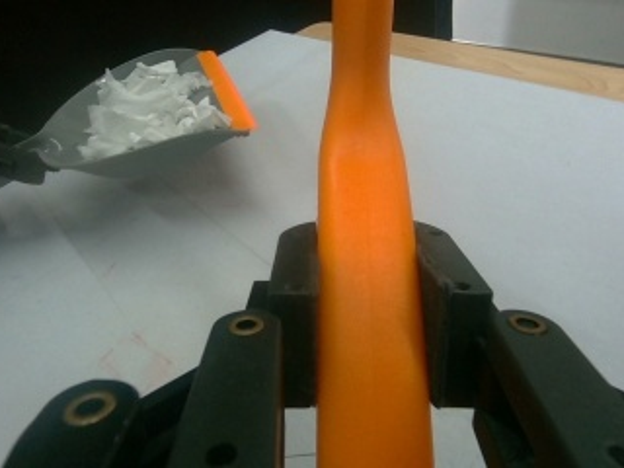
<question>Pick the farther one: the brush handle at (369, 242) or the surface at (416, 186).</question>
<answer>The surface at (416, 186)</answer>
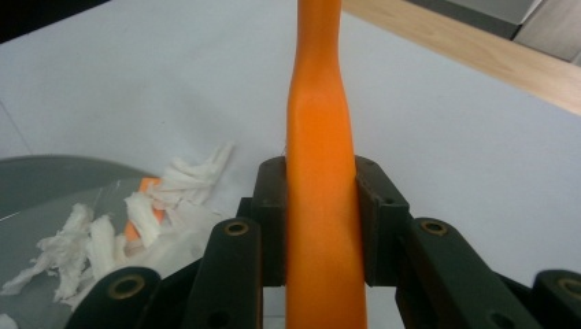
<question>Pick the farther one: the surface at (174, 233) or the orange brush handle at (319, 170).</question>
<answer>The surface at (174, 233)</answer>
